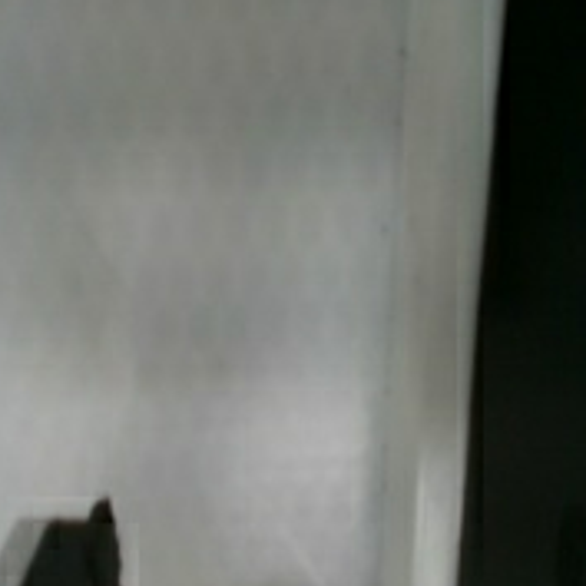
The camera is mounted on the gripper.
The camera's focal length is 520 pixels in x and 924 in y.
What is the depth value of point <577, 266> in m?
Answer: The depth is 0.100 m.
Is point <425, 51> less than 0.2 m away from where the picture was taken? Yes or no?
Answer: yes
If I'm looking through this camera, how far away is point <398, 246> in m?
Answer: About 0.096 m from the camera.
